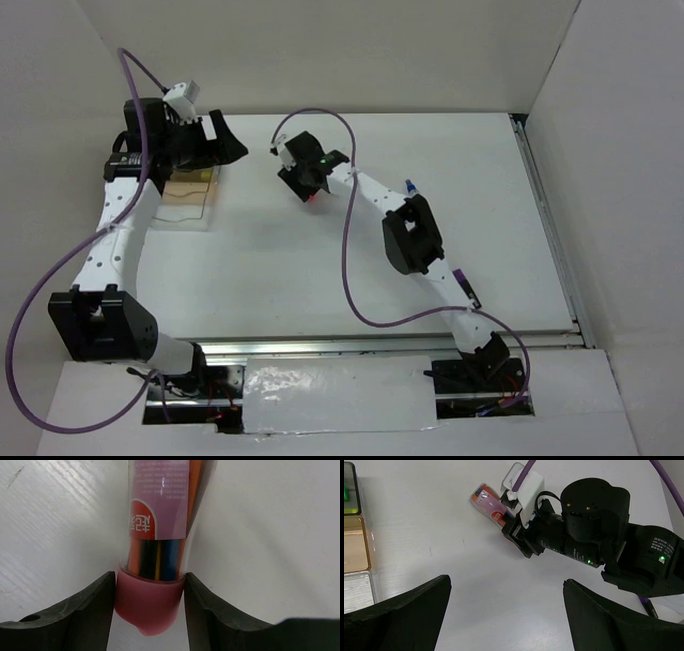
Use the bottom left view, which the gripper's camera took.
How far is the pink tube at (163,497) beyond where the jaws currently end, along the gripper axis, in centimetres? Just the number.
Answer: 1.0
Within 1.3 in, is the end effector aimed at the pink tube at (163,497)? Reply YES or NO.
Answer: NO.
